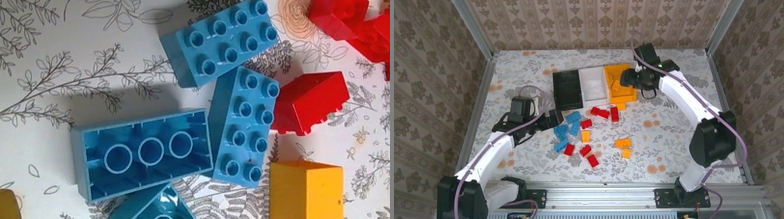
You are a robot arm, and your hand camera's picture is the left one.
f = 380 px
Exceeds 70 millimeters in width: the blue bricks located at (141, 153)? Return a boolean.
false
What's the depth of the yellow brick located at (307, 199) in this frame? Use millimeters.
213 millimeters or so.
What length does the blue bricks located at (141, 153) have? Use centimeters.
close to 6.5 centimeters
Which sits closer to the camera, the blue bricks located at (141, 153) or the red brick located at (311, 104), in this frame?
Should be the blue bricks.
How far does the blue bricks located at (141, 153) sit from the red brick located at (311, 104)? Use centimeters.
Around 10.4 centimeters, point to point.
